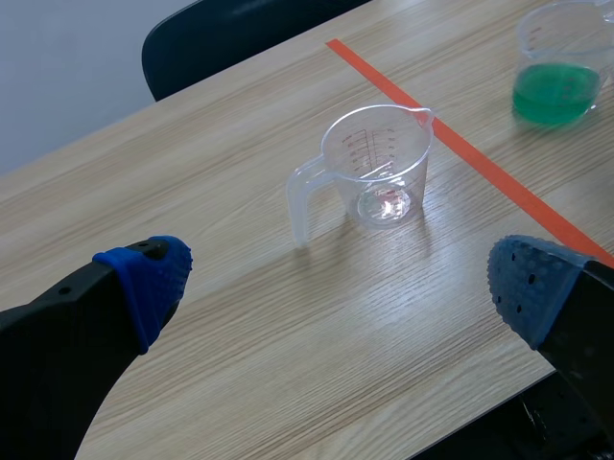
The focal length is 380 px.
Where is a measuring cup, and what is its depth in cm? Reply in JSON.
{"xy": [374, 155], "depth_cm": 37.2}
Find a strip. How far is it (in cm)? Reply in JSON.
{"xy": [563, 230], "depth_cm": 31.8}
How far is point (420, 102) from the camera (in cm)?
45.7
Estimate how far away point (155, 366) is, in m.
0.333
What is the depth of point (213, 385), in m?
0.311
